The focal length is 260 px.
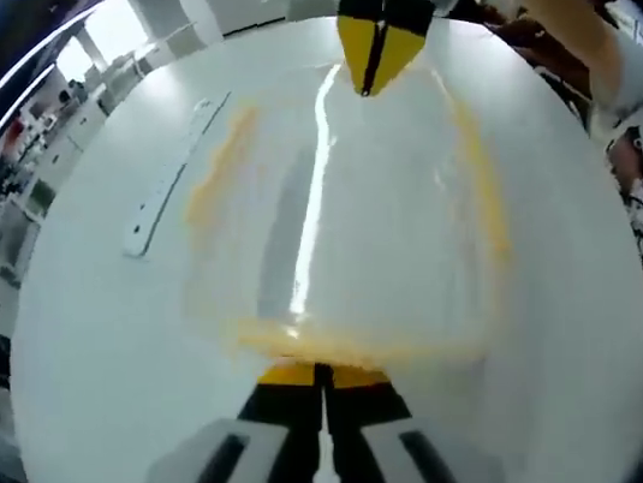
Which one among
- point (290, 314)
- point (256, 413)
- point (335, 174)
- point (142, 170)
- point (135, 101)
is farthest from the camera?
point (135, 101)

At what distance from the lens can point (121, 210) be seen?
26.3cm

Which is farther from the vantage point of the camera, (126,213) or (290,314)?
(126,213)

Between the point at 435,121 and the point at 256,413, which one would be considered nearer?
the point at 256,413

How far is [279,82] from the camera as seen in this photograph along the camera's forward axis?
31.9cm

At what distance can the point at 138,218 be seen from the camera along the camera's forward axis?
24.5 centimetres

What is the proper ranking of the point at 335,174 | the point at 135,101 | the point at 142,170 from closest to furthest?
the point at 335,174 → the point at 142,170 → the point at 135,101

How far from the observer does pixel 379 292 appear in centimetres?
16.0

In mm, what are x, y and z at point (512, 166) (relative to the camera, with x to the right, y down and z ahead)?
(182, -71, 183)

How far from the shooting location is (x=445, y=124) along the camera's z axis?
0.220 m

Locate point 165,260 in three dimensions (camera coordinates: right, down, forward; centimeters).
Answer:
(-14.8, 1.8, 20.8)

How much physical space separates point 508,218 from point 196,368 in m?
0.269

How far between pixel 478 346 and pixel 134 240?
0.334 meters

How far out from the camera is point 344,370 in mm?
90

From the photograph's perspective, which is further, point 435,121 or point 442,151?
point 435,121

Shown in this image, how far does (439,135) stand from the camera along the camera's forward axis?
8.43 inches

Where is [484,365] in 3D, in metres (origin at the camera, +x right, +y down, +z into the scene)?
(0.104, 0.079, 0.122)

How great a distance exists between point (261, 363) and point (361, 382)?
95mm

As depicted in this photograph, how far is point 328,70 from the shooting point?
0.312m

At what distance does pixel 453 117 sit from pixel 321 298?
0.758 feet

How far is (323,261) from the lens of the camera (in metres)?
0.178

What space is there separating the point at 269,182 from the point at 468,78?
0.311 meters

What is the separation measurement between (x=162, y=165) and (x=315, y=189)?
0.230m
